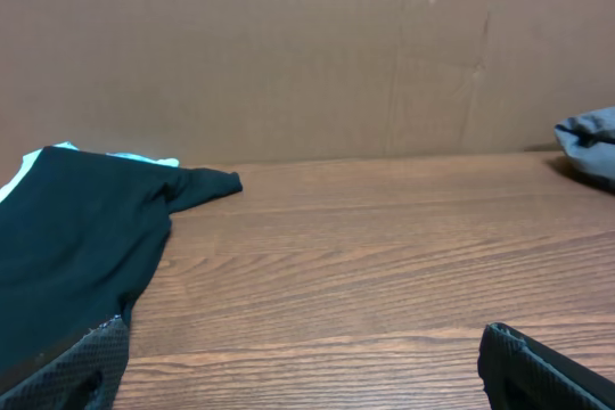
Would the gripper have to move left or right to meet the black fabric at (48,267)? Going by the photo, left.
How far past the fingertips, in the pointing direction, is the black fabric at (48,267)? It's 21.9 centimeters.
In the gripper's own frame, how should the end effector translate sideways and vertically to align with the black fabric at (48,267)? Move the gripper 24.8 centimeters left and 13.6 centimeters down.
